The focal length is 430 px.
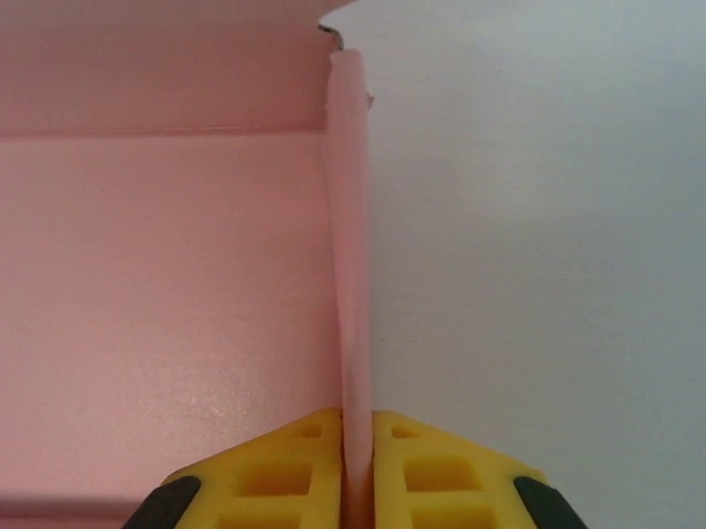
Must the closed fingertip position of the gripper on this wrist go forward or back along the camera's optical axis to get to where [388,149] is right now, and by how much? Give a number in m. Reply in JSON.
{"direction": "forward", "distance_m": 0.020}

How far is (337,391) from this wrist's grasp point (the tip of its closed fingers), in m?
0.012

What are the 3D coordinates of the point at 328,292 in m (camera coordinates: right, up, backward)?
(-0.007, -0.007, -0.106)

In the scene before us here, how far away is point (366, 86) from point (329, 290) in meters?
0.056

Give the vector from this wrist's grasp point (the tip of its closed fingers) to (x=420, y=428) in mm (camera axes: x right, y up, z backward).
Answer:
(11, 5, 13)

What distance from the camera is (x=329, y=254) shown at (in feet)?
0.352

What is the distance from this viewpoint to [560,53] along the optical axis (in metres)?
0.113

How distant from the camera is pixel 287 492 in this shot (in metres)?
0.072

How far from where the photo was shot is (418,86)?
0.115 m

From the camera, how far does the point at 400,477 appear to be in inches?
2.53

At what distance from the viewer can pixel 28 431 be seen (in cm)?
10.4

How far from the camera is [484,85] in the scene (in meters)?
0.114

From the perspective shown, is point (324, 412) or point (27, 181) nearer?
point (324, 412)

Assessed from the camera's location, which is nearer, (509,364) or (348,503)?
(348,503)

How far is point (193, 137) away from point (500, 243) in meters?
0.084

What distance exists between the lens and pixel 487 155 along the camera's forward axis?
0.112m

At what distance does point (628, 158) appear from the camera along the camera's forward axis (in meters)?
0.110

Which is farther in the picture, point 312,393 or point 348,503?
point 312,393

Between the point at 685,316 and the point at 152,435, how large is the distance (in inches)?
5.23

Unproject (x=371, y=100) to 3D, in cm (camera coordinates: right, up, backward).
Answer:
(0.4, 4.4, -11.5)

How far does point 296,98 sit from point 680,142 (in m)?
0.099

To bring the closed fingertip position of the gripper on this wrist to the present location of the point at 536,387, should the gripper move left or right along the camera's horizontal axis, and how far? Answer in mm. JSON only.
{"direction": "right", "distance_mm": 44}

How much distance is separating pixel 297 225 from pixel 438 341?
46mm

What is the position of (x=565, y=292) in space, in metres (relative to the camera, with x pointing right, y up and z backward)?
(0.053, -0.007, -0.108)

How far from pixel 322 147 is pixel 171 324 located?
58 millimetres
